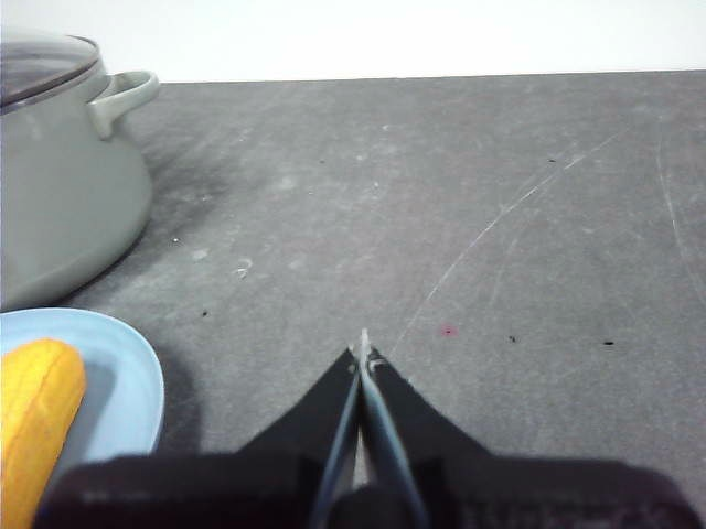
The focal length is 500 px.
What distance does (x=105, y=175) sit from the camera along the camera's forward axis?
1.096ft

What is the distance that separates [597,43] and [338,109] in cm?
35.0

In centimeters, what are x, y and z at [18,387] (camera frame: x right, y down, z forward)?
(-16.0, 5.8, 23.2)

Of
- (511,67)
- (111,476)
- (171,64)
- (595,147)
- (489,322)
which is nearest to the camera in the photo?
(111,476)

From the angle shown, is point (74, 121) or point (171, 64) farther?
point (171, 64)

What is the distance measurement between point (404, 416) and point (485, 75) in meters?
0.703

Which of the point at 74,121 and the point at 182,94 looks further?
the point at 182,94

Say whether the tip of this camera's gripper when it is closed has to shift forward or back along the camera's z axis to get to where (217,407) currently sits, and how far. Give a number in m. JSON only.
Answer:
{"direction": "forward", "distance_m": 0.131}

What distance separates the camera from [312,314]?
0.320 meters

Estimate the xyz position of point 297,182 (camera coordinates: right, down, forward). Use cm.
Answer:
(-6.2, -7.7, 47.5)

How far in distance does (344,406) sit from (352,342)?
0.203 m

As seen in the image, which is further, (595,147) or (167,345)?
(595,147)

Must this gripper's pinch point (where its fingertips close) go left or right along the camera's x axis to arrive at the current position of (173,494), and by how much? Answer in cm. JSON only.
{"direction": "left", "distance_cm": 1.9}

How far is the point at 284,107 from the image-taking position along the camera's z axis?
0.654m

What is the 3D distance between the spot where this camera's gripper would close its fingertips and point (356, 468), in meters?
0.086

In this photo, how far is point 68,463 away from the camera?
238 mm

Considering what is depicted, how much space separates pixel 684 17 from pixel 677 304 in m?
0.502

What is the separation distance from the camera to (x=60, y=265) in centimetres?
31.4

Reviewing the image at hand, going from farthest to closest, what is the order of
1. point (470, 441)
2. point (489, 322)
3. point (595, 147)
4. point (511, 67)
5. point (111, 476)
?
point (511, 67)
point (595, 147)
point (489, 322)
point (470, 441)
point (111, 476)

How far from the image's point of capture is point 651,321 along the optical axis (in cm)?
29.4

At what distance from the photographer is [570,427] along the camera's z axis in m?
0.241

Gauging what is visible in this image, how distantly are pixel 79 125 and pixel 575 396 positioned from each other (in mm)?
329

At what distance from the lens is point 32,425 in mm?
223

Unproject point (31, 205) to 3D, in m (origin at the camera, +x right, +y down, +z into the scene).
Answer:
(-0.193, -0.034, 0.292)

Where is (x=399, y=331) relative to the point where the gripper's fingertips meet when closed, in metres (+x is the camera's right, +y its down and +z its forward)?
(0.023, 0.016, 0.169)

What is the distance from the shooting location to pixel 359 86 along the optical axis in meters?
0.713

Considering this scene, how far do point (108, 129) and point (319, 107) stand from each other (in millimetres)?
355
